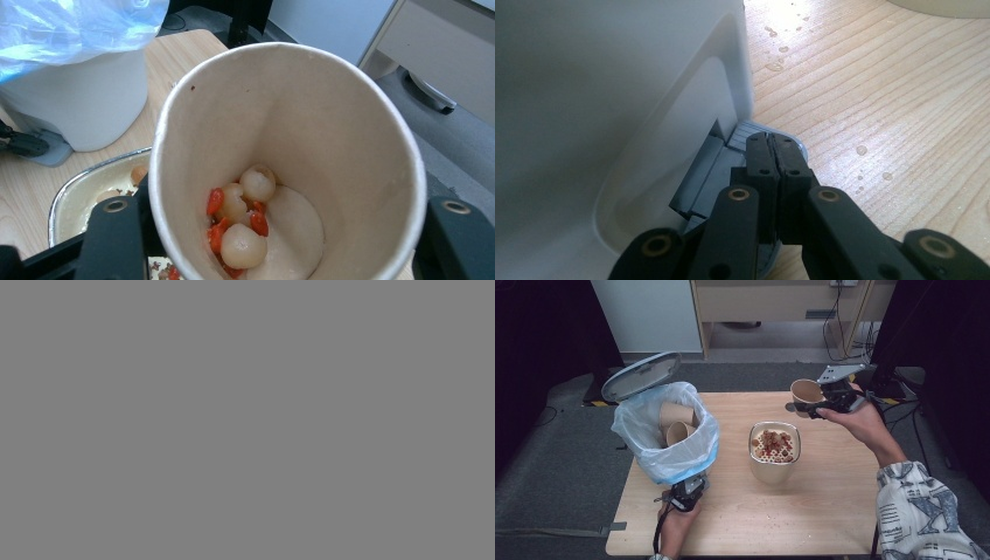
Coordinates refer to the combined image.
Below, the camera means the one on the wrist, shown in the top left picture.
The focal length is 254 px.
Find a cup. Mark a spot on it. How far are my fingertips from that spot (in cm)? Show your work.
Where the fingertips would meet: at (267, 159), depth: about 11.2 cm
Cup: at (286, 157), depth: about 14.6 cm
Ahead = object depth - fingertip depth = 14.6 - 11.2 = 3.4 cm
Right of the fingertips: about 1.4 cm
Down from the fingertips: about 0.1 cm
Distance = sqrt(ahead^2 + right^2 + down^2) = sqrt(3.4^2 + 1.4^2 + 0.1^2) = 3.7 cm
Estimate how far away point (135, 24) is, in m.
0.293
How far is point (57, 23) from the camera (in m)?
0.211
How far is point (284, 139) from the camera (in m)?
0.135
